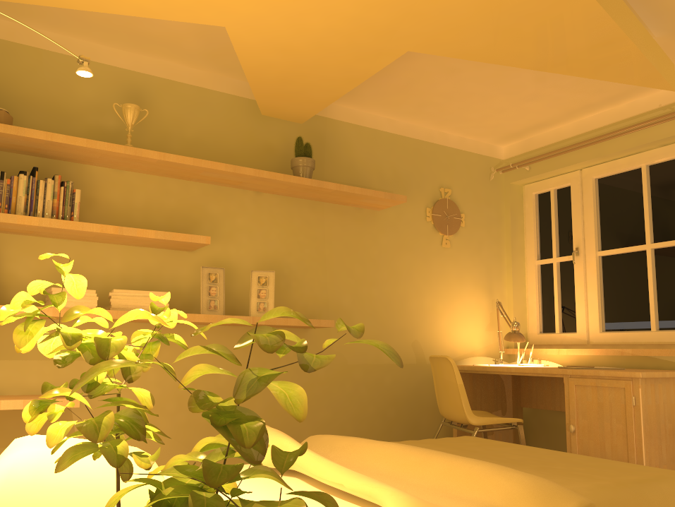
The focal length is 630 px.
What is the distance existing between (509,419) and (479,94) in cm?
197

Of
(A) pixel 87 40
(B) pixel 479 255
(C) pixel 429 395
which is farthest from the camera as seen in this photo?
(B) pixel 479 255

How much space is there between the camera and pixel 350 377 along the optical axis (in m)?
3.91

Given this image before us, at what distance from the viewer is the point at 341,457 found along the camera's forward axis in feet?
7.18

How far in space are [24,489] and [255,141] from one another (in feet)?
9.22

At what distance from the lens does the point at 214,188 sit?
11.8 ft

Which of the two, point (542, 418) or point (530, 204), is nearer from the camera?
point (542, 418)

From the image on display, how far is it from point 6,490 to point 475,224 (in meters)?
3.90

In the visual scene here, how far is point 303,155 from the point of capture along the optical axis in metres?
3.71

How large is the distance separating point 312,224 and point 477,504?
8.31 ft

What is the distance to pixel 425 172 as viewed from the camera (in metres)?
4.45

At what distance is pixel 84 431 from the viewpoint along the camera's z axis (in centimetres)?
77

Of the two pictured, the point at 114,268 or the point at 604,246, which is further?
the point at 604,246

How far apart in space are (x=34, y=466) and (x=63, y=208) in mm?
1898

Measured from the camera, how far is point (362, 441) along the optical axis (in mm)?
2218

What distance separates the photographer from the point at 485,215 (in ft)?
15.5

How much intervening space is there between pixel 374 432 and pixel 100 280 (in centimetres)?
191

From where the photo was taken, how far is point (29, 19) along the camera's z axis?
310 cm

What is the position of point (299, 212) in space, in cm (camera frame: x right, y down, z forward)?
(-24, -25, 387)

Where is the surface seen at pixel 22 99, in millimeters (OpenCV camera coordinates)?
(-1564, -761, 3108)

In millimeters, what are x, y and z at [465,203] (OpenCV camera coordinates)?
(948, -372, 4627)

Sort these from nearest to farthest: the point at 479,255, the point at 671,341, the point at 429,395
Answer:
the point at 671,341 < the point at 429,395 < the point at 479,255

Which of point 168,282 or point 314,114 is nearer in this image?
point 168,282
